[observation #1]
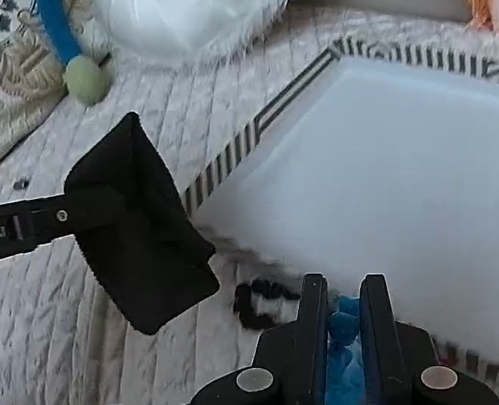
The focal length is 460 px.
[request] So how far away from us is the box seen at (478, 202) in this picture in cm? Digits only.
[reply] 27.5
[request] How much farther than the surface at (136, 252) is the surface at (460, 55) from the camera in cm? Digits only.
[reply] 11.8
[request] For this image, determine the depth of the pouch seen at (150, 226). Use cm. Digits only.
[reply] 21.2
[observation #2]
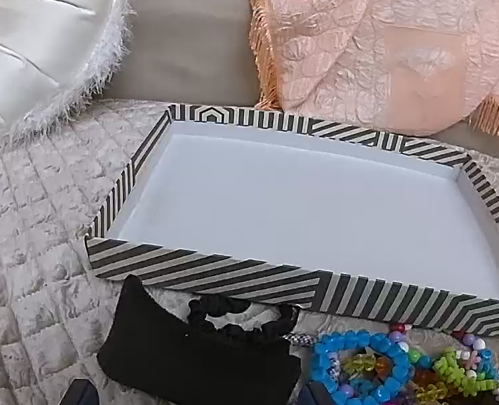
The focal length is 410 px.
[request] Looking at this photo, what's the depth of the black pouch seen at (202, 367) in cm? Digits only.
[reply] 18.7
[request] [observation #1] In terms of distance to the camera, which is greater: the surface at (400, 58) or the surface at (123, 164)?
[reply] surface at (400, 58)
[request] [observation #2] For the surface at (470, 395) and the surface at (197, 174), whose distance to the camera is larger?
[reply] surface at (197, 174)
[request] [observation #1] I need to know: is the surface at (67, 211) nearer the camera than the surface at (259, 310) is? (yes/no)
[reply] yes
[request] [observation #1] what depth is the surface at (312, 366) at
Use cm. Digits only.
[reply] 8.0
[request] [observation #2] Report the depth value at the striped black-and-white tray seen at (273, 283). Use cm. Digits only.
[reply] 24.3
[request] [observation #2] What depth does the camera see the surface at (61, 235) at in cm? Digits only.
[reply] 30.3
